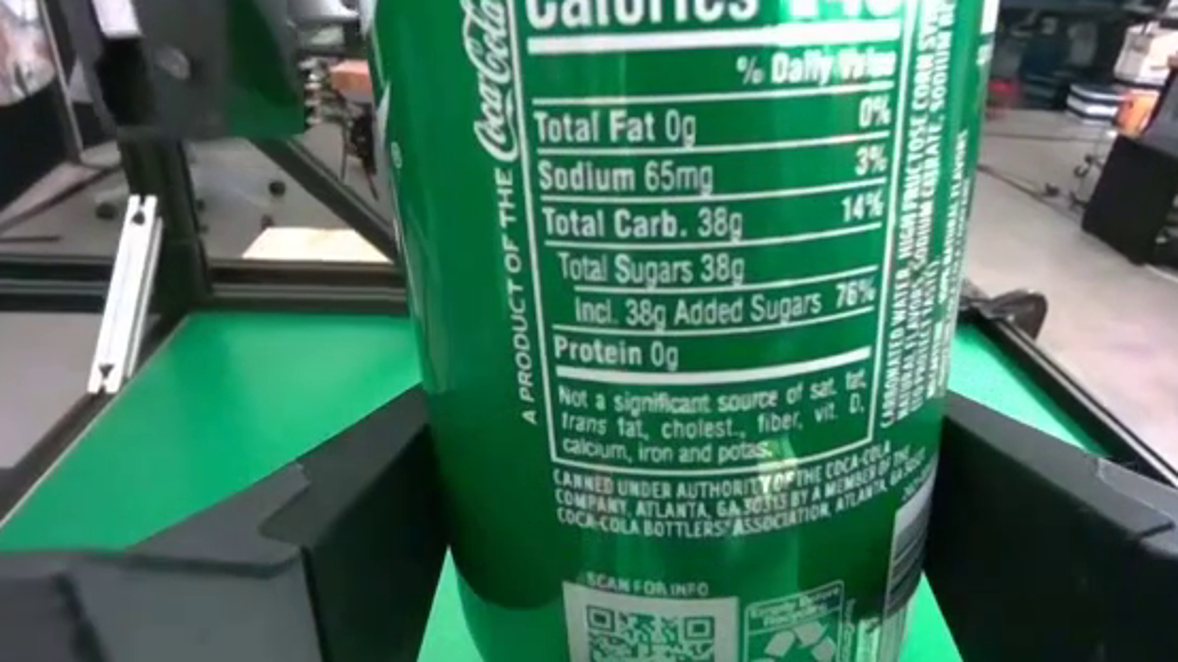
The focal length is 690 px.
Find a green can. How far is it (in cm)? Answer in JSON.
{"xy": [681, 84], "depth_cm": 5.5}
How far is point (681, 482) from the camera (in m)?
0.07
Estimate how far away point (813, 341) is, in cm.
6.3
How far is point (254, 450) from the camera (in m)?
0.45
